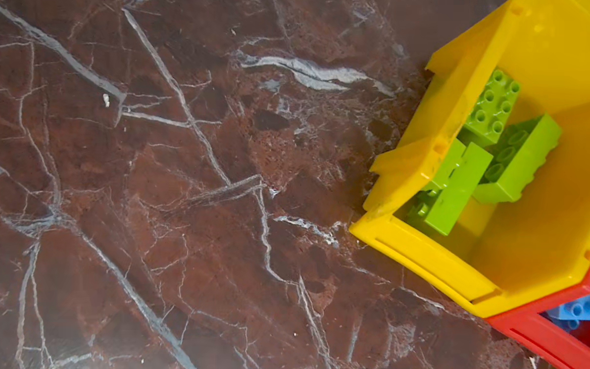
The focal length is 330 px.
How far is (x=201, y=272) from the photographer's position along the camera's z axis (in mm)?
240

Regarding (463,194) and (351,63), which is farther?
(351,63)

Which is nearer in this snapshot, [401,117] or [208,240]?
[208,240]

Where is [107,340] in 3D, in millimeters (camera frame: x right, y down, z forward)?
(-138, 107, 218)

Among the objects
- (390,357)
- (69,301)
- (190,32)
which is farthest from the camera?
(390,357)

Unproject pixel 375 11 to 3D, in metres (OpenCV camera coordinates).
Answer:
(0.061, -0.127, 0.293)

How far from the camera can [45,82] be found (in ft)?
0.731

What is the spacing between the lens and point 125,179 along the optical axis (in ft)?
0.760

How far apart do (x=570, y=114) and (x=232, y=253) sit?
0.280 meters

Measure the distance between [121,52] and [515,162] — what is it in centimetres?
29.8

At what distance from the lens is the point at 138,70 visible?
24.1 centimetres

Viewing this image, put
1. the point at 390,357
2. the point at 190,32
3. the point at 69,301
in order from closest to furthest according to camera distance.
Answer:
the point at 69,301 < the point at 190,32 < the point at 390,357

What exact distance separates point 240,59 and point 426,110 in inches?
5.65

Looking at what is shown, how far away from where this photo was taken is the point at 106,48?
0.236 meters

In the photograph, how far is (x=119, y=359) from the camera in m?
0.219

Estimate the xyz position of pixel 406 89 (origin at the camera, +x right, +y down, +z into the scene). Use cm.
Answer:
(8.7, -7.0, 29.5)

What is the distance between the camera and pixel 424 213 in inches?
10.10

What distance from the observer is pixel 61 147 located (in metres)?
0.222

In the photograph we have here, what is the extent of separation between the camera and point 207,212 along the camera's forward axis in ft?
0.805

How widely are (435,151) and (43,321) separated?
0.280 metres

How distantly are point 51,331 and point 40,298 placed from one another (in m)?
0.024

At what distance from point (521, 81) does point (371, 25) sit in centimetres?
12.6

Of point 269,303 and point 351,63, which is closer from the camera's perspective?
point 269,303
